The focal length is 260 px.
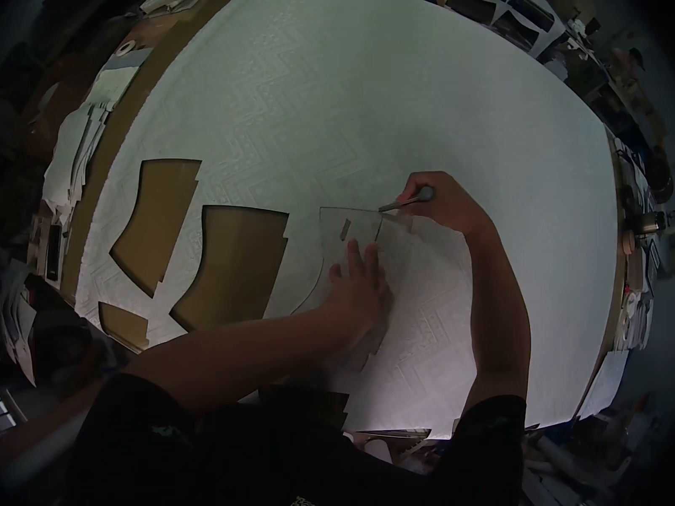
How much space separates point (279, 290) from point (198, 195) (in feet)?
0.75

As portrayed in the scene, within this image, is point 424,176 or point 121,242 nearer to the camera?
point 424,176

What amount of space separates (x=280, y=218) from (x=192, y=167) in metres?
0.21

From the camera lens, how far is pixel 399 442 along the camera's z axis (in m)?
1.23

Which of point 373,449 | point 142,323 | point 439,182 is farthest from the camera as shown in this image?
point 373,449

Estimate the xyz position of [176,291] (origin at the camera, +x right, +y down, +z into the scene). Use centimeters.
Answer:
(-29.2, 7.3, 40.5)

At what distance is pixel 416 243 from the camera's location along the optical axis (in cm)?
43.5

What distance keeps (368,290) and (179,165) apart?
16.66 inches

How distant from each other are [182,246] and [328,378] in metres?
0.35

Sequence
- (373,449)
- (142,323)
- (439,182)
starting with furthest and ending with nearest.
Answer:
(373,449), (142,323), (439,182)

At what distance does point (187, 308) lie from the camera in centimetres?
40.4

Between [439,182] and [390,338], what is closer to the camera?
[439,182]

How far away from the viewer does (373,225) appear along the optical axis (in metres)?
0.43

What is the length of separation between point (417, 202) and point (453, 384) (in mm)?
355

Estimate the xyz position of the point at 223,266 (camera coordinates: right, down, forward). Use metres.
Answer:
(-0.195, 0.024, 0.414)

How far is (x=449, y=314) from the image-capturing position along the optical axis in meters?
0.43

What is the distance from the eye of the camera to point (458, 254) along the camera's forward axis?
1.443 feet

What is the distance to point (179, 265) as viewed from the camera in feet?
1.33

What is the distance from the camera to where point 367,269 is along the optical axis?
0.40 meters

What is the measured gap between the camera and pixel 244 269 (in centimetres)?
41.5

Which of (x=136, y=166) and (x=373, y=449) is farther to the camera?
(x=373, y=449)

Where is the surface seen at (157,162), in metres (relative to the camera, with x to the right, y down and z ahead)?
(-0.372, -0.188, 0.418)

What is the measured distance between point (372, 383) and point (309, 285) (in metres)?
0.21
